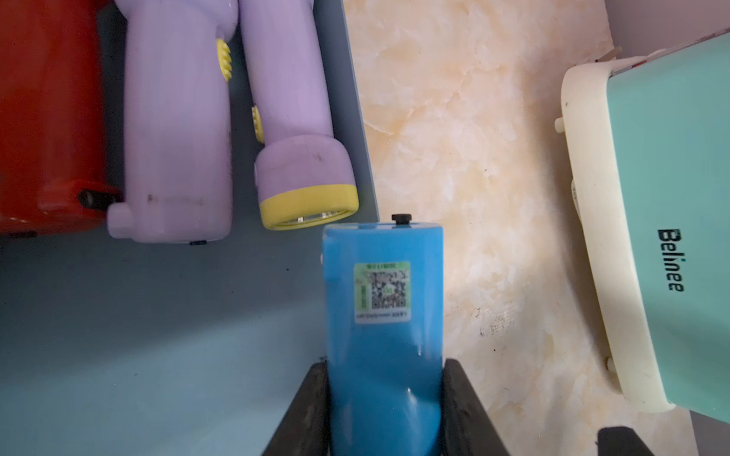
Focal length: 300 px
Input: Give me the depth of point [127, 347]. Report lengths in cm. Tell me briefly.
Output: Point [127, 347] appears at a camera distance of 12.9 cm.
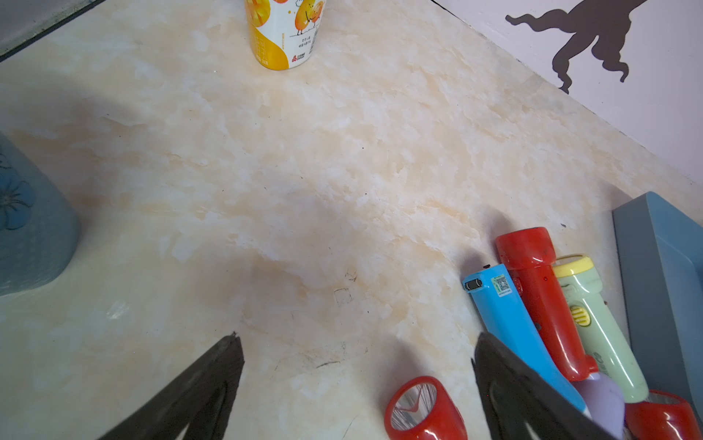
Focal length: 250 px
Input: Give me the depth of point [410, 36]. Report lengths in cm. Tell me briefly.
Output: Point [410, 36] appears at a camera distance of 34.8 cm.
